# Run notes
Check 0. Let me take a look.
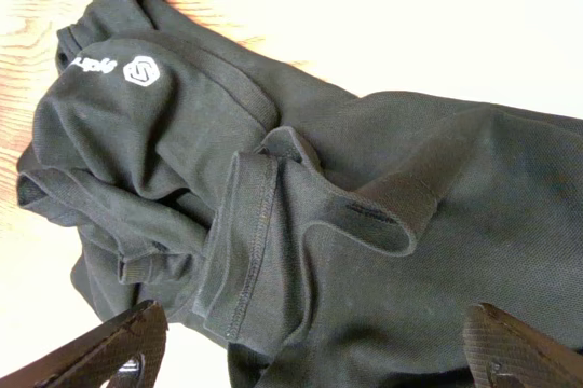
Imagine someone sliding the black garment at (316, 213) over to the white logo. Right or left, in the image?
left
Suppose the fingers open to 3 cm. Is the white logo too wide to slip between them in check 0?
No.
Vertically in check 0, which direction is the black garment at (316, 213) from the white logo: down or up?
down
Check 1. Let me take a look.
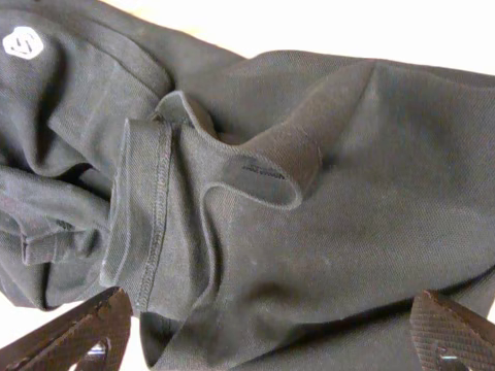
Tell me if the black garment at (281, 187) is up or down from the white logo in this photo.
down
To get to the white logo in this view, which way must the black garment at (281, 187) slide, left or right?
left
